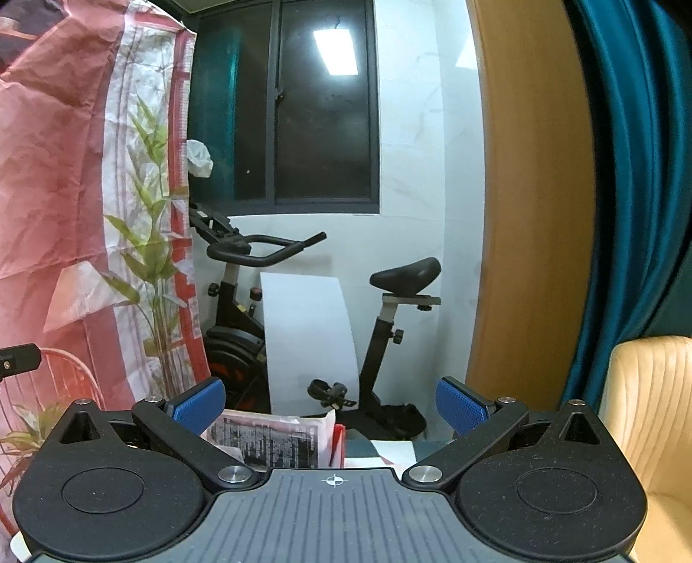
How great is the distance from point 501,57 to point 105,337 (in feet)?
3.896

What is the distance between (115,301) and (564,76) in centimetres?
129.4

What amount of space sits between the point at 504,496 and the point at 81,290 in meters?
0.778

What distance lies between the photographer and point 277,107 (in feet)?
4.597

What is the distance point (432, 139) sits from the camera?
1.225m

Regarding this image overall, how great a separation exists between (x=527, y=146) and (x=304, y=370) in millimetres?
986

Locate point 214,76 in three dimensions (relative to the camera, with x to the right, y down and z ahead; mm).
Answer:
(-693, -1138, 1412)

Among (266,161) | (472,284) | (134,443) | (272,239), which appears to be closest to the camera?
(134,443)

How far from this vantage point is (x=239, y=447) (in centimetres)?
52.9

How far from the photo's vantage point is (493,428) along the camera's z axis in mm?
70

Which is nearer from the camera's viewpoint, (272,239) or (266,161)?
(272,239)

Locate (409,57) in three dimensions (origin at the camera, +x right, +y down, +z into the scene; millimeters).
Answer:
(283, -980, 1150)

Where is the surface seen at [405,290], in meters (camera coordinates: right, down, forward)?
(0.190, 0.028, 1.027)

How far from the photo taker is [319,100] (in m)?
1.378

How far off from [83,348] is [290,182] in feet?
3.797

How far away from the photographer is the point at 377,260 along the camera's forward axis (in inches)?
53.46

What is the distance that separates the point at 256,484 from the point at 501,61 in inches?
35.71

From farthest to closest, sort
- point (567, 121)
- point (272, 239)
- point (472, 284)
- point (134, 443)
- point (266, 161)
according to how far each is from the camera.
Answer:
point (266, 161)
point (272, 239)
point (472, 284)
point (567, 121)
point (134, 443)

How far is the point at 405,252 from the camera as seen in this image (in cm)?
134.1

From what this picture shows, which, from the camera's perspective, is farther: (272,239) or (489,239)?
(272,239)

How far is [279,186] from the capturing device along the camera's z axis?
1475 millimetres

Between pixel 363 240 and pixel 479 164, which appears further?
pixel 363 240

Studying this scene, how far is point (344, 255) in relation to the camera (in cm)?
136.4
